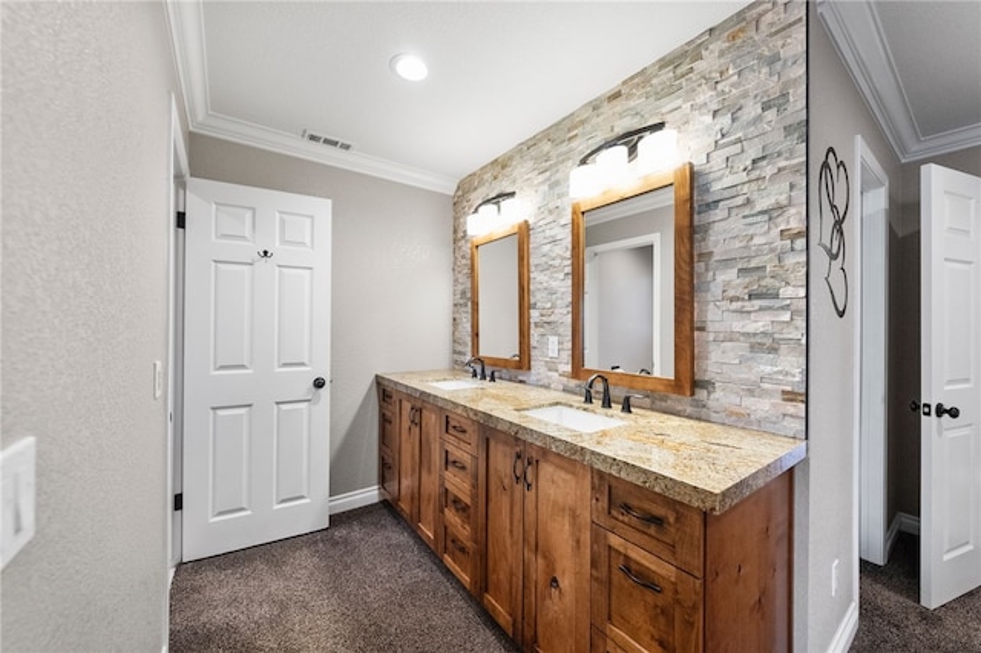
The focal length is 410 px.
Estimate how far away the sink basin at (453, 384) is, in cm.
270.0
